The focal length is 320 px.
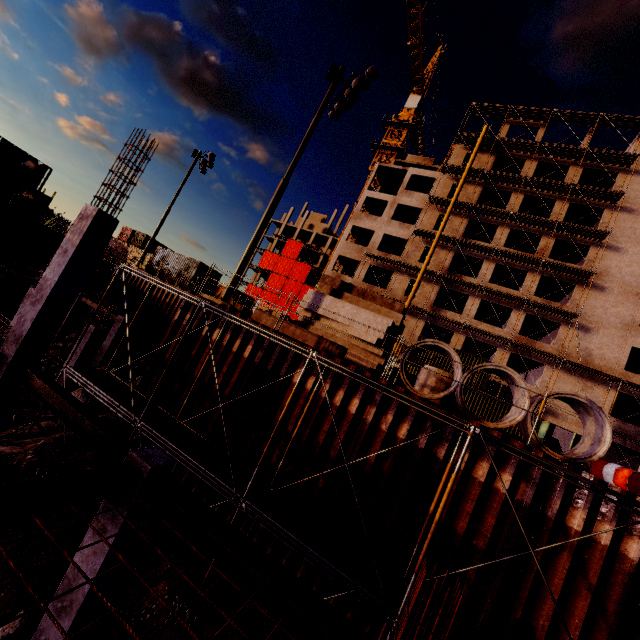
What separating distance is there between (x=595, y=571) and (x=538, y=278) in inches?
1156

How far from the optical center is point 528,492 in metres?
7.39

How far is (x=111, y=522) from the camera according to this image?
556 centimetres

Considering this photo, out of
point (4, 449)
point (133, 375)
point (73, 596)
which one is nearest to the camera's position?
point (73, 596)

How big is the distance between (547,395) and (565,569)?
3.66 meters

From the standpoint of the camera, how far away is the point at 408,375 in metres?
14.6

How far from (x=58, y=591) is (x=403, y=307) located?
12754mm

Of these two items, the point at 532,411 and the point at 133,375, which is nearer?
the point at 532,411

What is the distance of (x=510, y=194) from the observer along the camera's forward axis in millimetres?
34312

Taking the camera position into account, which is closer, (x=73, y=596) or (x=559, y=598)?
(x=73, y=596)

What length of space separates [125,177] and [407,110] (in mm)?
59160

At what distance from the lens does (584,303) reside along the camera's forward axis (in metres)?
27.1

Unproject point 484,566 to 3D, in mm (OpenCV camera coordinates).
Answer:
(3801, 5696, 7395)

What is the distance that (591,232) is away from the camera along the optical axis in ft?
94.7

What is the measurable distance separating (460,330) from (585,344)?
10007mm

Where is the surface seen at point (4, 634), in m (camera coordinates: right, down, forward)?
(-5.46, 5.44, 5.54)

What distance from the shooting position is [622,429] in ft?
83.8

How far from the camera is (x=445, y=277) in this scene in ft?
105

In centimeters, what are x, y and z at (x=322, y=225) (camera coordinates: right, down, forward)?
(57, -2152, 7288)

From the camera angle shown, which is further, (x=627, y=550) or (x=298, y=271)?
(x=298, y=271)

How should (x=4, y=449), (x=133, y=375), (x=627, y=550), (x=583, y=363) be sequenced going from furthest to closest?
(x=583, y=363)
(x=133, y=375)
(x=4, y=449)
(x=627, y=550)

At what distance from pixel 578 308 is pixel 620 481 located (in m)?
26.7

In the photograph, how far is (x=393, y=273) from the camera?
1374 inches
